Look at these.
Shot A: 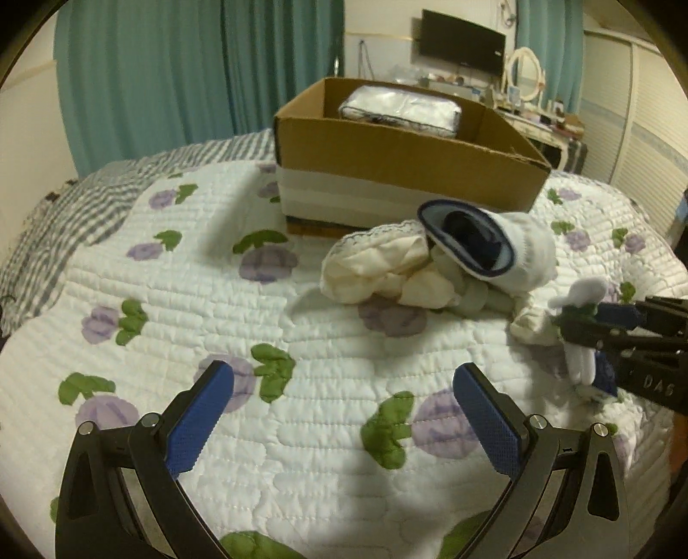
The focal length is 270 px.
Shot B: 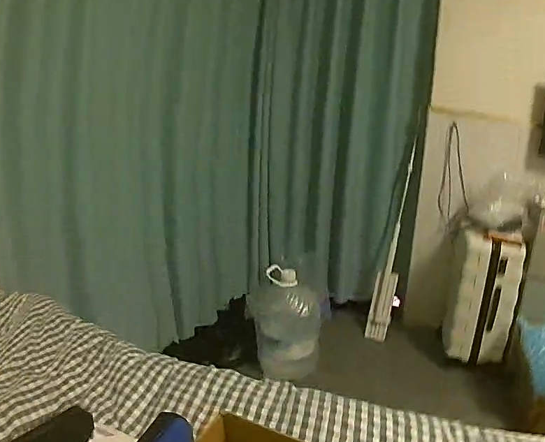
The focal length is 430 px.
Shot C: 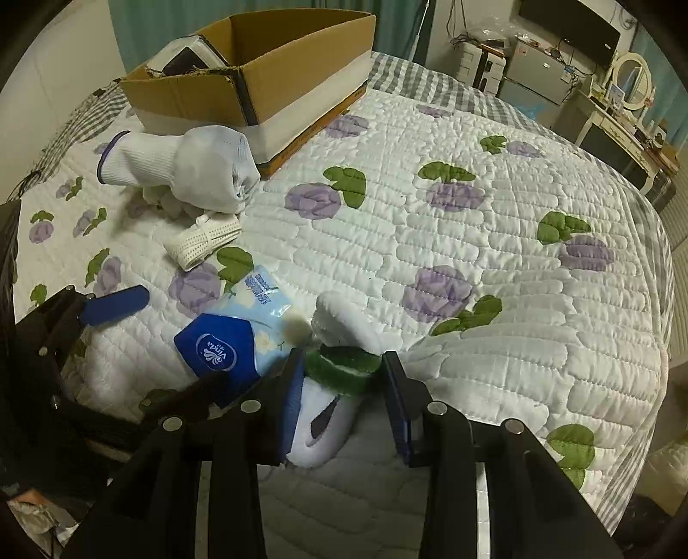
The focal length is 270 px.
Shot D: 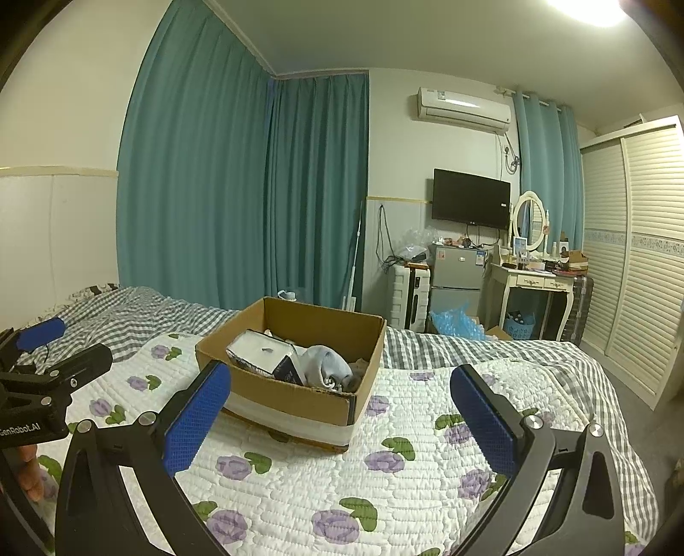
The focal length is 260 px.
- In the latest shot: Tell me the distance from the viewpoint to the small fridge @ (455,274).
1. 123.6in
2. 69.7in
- 2
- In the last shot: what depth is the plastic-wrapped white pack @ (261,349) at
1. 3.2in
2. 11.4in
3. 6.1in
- 2
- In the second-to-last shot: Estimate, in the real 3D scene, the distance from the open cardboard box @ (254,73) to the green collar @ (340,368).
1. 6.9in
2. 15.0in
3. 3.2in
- 1
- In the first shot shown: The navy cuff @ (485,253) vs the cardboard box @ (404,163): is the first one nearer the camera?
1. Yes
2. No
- 1
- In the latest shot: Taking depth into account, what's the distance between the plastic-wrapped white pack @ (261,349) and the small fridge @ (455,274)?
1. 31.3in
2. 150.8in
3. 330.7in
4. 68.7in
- 4
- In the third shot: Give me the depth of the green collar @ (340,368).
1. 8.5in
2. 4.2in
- 2
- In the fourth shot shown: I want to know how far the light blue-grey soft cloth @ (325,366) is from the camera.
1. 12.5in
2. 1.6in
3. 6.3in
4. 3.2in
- 1
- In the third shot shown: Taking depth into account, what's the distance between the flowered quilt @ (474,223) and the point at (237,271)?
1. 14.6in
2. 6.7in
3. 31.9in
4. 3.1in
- 2
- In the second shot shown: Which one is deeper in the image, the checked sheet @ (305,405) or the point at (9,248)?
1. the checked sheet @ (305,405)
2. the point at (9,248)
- 2
